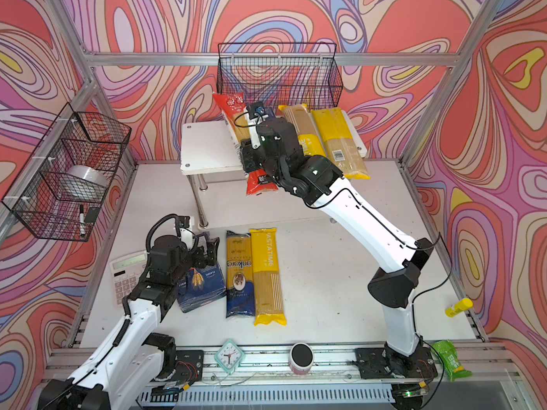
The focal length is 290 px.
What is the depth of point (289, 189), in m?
0.52
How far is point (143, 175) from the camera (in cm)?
125.1
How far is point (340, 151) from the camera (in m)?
0.74
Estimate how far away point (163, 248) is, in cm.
62.7
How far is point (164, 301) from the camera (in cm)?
59.8
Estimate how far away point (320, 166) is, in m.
0.52
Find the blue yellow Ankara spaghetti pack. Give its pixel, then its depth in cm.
(241, 294), 84.6 cm
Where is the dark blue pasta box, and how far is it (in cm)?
(201, 285), 82.0 cm
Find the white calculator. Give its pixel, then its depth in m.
(126, 270), 0.891 m
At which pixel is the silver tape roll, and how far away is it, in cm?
(97, 176), 74.7 cm
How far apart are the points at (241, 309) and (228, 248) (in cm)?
20.6
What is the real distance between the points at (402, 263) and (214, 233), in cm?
66.1
